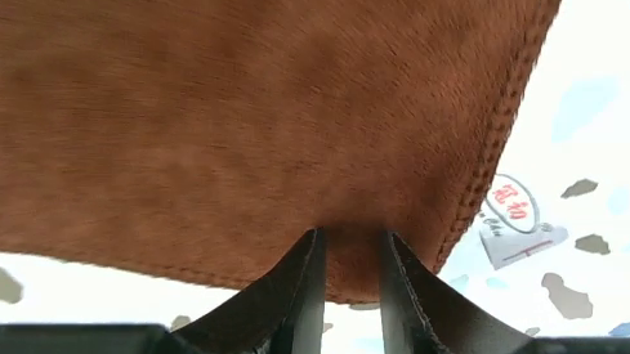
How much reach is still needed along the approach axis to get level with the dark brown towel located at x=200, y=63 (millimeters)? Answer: Approx. 19 mm
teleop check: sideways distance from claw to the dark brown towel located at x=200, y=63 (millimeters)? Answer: 36 mm left
